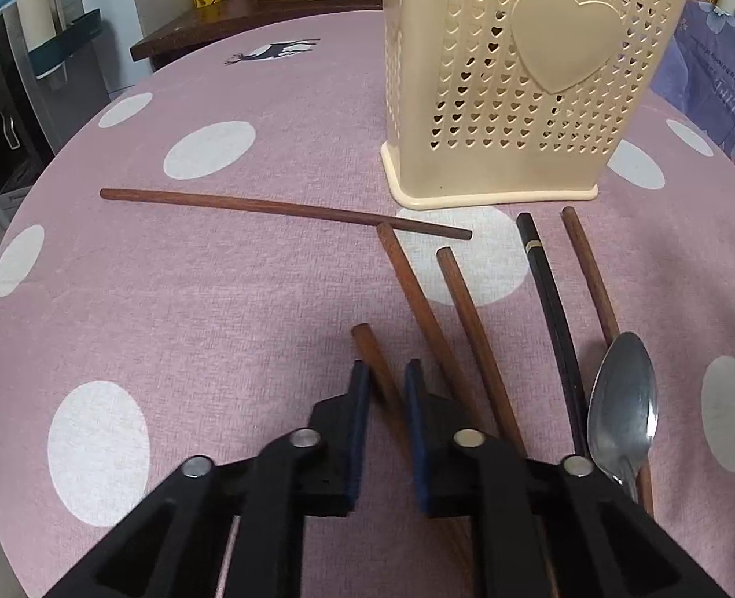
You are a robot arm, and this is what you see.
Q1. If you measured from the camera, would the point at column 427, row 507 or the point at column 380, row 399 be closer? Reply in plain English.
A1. The point at column 427, row 507 sits closer.

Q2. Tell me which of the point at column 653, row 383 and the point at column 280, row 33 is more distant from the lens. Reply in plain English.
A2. The point at column 280, row 33.

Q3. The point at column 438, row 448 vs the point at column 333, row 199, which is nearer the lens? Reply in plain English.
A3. Closer: the point at column 438, row 448

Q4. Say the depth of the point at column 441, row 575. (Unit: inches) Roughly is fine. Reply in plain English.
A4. I'd estimate 4 in.

